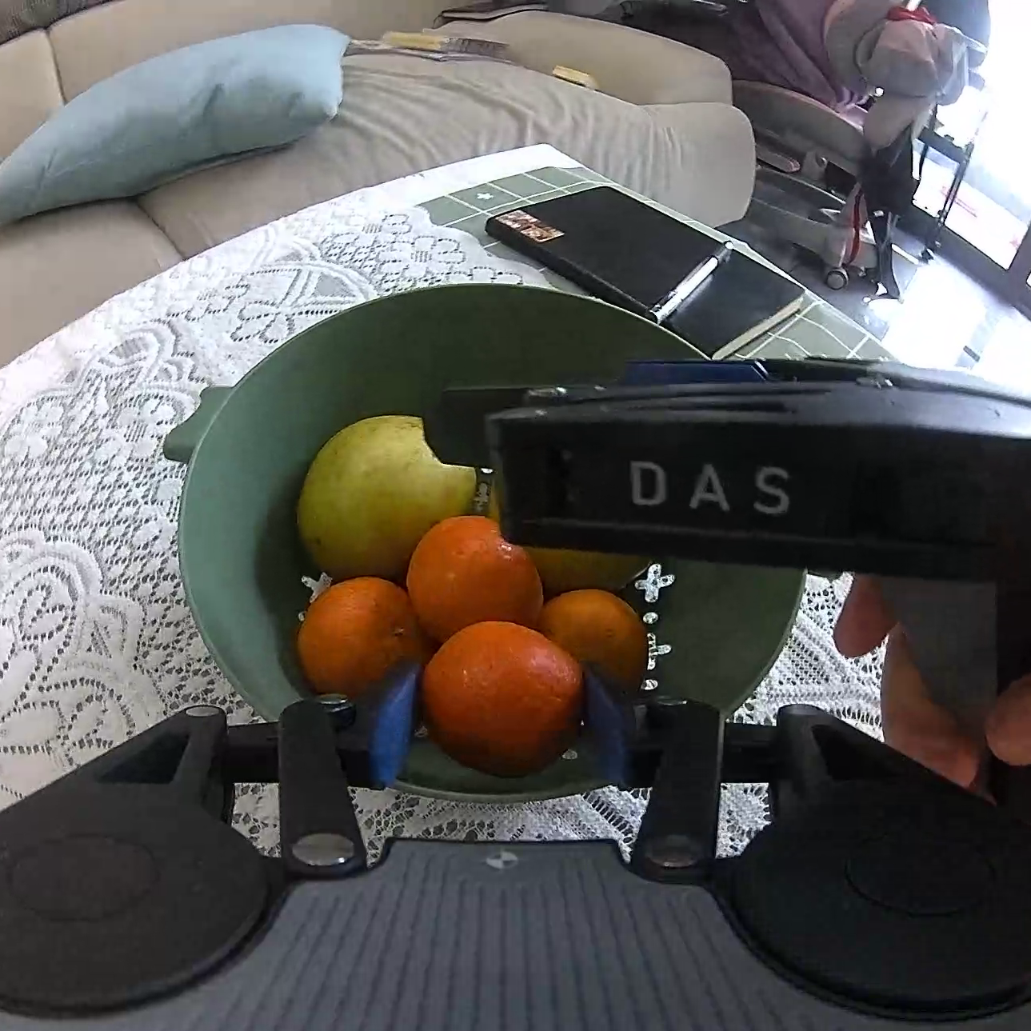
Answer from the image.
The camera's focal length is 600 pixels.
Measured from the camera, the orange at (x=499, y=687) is 12.4 cm away.
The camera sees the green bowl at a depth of 22.8 cm.
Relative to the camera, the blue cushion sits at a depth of 41.7 cm.
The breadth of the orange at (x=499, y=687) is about 3.7 cm.
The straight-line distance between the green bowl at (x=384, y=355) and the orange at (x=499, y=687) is 15.4 cm.
